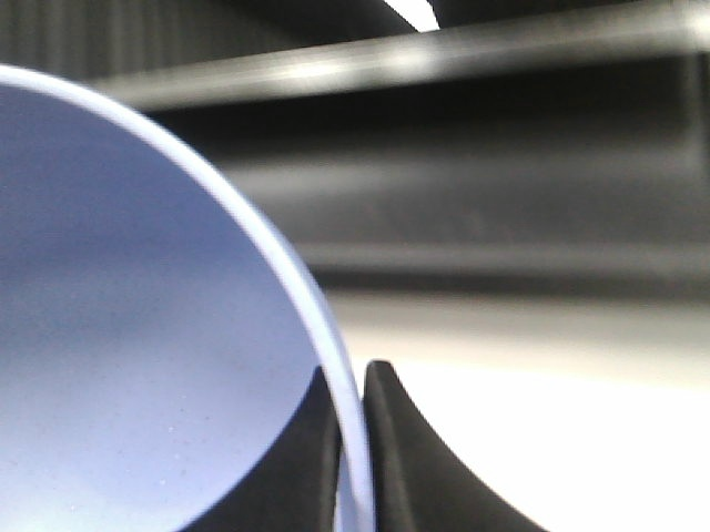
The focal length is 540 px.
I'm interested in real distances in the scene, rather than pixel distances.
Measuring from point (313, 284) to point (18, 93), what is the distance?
75 millimetres

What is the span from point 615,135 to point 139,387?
0.819ft

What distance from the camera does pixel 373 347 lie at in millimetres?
370

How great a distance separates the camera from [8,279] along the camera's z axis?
154mm

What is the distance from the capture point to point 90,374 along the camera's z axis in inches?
6.27

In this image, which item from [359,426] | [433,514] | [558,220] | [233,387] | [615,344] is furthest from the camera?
[615,344]

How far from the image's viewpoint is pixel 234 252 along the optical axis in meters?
0.141

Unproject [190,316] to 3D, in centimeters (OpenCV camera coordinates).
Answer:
(-4.7, 1.7, 15.2)

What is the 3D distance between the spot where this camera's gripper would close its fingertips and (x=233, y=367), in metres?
0.048

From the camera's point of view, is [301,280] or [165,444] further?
[165,444]

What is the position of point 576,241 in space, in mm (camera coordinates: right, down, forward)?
(115, -7, 289)

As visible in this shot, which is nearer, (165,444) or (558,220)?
(165,444)

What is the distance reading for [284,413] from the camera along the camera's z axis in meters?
0.147

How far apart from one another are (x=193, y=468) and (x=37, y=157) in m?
0.092

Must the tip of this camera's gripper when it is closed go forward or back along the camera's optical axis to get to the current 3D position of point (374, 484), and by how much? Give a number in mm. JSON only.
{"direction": "back", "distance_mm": 33}

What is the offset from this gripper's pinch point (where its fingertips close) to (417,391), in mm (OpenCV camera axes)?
(38, 59, 244)

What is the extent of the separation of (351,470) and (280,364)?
0.062 m

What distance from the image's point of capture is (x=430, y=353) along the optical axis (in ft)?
1.176

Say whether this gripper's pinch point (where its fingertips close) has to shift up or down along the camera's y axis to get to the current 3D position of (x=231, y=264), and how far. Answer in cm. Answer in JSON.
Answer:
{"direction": "up", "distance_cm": 2.9}

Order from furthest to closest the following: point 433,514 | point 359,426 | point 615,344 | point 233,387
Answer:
point 615,344, point 233,387, point 359,426, point 433,514

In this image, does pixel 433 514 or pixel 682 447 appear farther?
pixel 682 447

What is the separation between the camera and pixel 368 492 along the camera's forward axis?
3.33 inches

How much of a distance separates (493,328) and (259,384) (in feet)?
0.750

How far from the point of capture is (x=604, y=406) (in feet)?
1.067

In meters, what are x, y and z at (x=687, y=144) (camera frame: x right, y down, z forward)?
(0.158, -0.053, 0.265)

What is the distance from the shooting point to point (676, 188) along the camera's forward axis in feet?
0.879

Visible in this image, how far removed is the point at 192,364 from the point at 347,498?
7.5 centimetres
